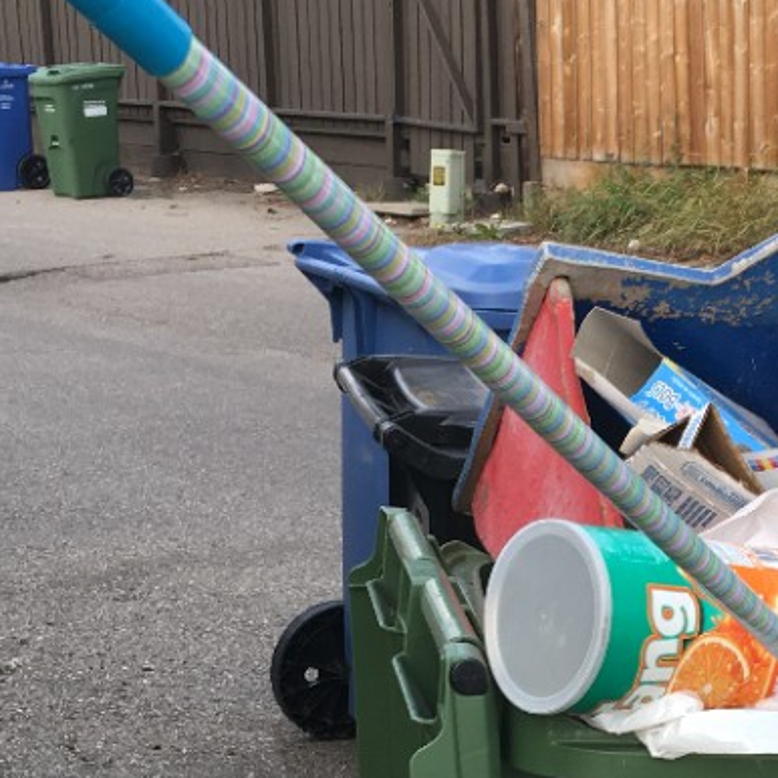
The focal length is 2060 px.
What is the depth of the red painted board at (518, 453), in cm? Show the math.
Opposite edges: (552, 280), (606, 526)
Actual size ≈ 28.3 cm
Apparent size = √((606 − 552)² + (526 − 280)²) = 252 px
Depth = focal length × actual size / apparent size = 2060 × 28.3 / 252 = 231.3 cm
